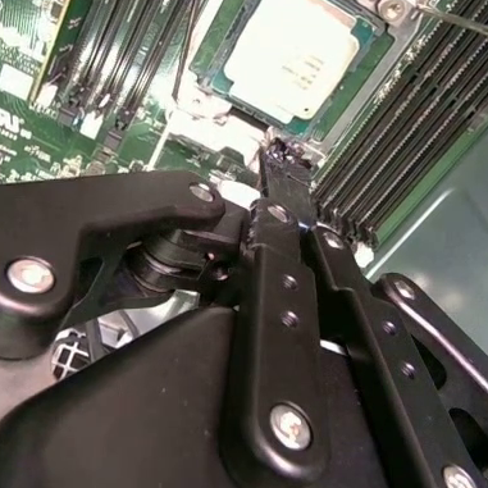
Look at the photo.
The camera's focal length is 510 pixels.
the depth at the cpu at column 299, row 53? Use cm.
19.5 centimeters
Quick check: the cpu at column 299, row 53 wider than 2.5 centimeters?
yes
